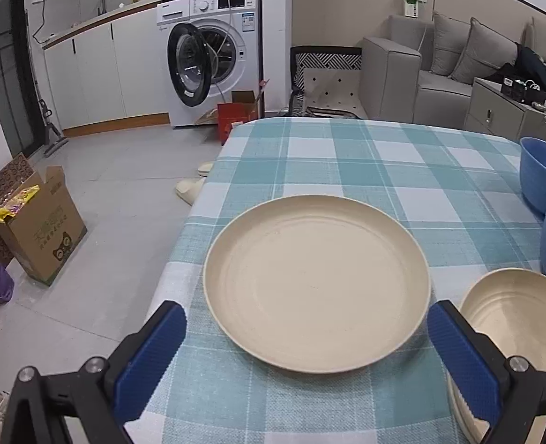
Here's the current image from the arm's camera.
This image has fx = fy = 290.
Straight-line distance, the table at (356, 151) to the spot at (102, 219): 1120 mm.
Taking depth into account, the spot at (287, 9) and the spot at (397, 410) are 1826 mm apart.
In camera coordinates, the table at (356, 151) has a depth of 458 mm.
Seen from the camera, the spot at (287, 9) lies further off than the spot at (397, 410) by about 1188 mm.
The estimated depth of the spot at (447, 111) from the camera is 1281 mm.
